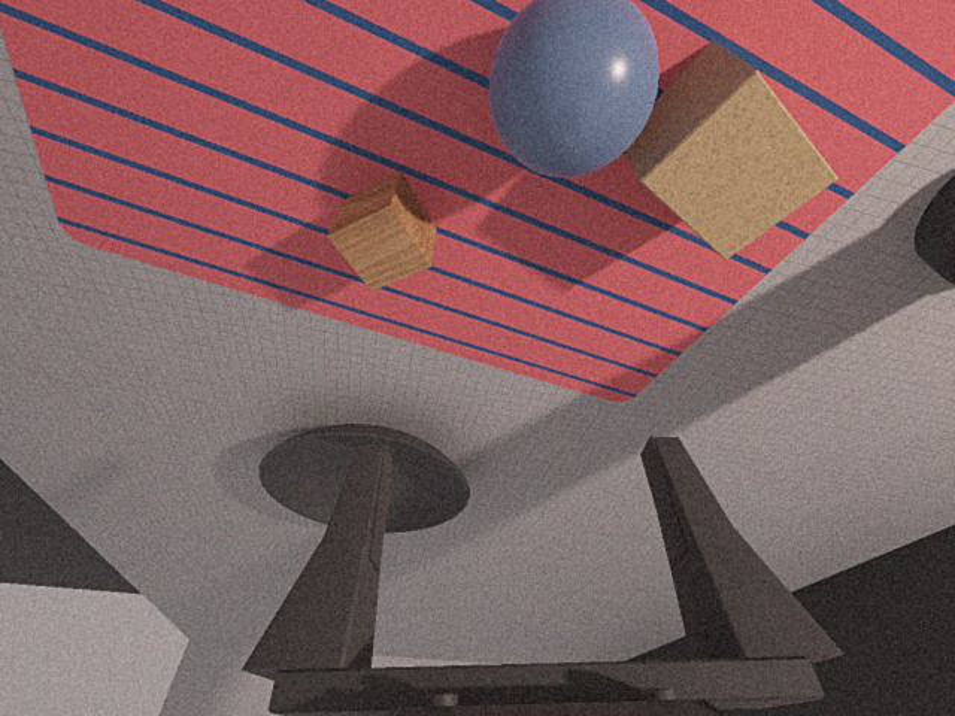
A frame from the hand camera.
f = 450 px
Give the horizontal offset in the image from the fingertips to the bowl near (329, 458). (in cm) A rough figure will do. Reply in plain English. Best guess: 15 centimetres left.
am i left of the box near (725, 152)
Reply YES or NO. YES
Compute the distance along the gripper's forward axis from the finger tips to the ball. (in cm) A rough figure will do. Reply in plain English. Still 10 centimetres.
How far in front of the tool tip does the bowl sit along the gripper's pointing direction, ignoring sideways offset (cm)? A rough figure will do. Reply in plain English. I'd say 15 centimetres.
